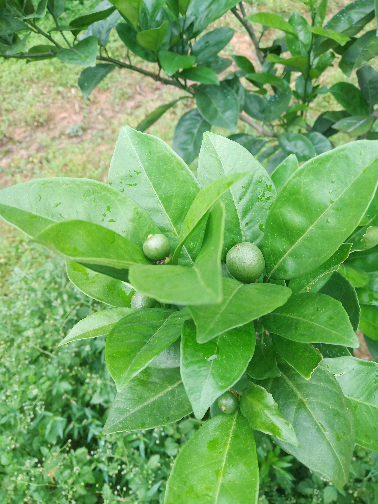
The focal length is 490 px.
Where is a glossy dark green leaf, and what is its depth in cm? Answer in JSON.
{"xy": [156, 183], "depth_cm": 28.8}
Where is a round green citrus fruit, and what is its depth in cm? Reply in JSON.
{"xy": [245, 262], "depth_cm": 26.9}
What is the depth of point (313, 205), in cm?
25.8
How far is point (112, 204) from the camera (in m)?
0.270
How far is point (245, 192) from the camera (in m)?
0.294
